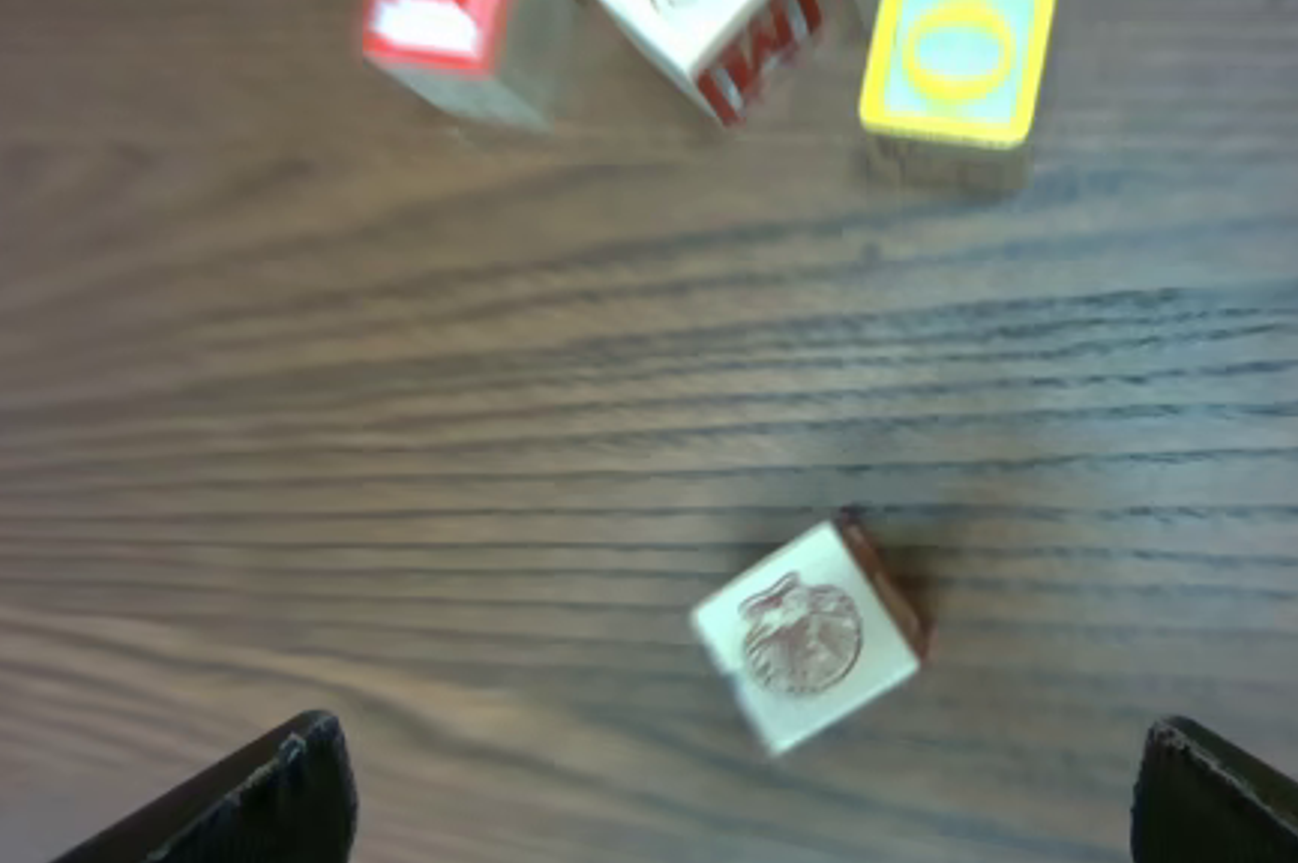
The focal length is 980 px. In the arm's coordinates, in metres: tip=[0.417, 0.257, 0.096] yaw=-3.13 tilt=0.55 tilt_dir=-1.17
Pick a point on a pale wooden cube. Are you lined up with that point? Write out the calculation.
Pale wooden cube: at (810, 630)
Going straight down, the gripper lands at: (833, 650)
Gap right in the picture ≈ -0.004 m
Gap up in the picture ≈ 0.003 m
Picture right, in the arm's axes = (cos(yaw), sin(yaw)) = (cos(-3.13), sin(-3.13)) = (-1.000, -0.012)
Picture up, in the arm's axes = (-sin(yaw), cos(yaw)) = (0.012, -1.000)
Move = gap right · picture right + gap up · picture up = -0.004 · (-1.000, -0.012) + 0.003 · (0.012, -1.000) = (0.004, -0.003) m
New position = tip + move = (0.417, 0.257) + (0.004, -0.003) = (0.421, 0.254) m
Length of the move = √(0.004² + (-0.003)²) = 0.005 m
Lined up (within 0.02 m)? 0.005 < 0.02, so yes
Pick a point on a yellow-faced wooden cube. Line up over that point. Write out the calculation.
Yellow-faced wooden cube: at (963, 28)
Going straight down, the gripper lands at: (833, 650)
Gap right in the picture ≈ 0.022 m
Gap up in the picture ≈ 0.108 m
Picture right, in the arm's axes = (cos(yaw), sin(yaw)) = (cos(-3.13), sin(-3.13)) = (-1.000, -0.012)
Picture up, in the arm's axes = (-sin(yaw), cos(yaw)) = (0.012, -1.000)
Move = gap right · picture right + gap up · picture up = 0.022 · (-1.000, -0.012) + 0.108 · (0.012, -1.000) = (-0.021, -0.108) m
New position = tip + move = (0.417, 0.257) + (-0.021, -0.108) = (0.396, 0.149) m
Length of the move = √((-0.021)² + (-0.108)²) = 0.110 m
Lined up before the move (within 0.02 m)? 0.110 ≥ 0.02, so no
